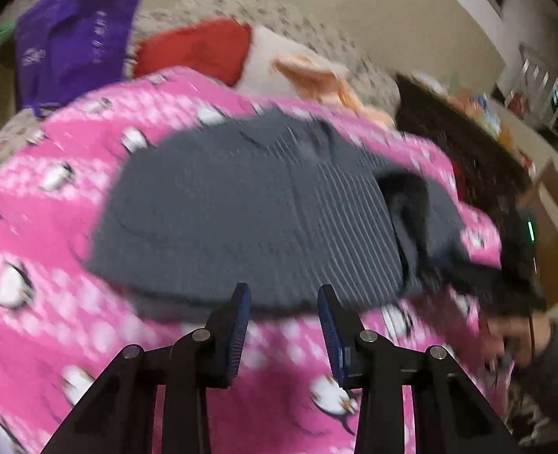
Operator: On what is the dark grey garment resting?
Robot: The dark grey garment is lying on a pink patterned cover.
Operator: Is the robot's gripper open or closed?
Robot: It is open.
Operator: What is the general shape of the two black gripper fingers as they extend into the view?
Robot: Narrow and tapered
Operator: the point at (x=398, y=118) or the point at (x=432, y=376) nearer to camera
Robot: That would be the point at (x=432, y=376).
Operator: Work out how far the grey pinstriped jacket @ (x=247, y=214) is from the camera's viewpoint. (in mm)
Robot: Maybe 193 mm.
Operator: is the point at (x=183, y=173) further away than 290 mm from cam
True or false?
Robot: False
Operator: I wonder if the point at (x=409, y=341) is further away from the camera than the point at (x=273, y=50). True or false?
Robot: False
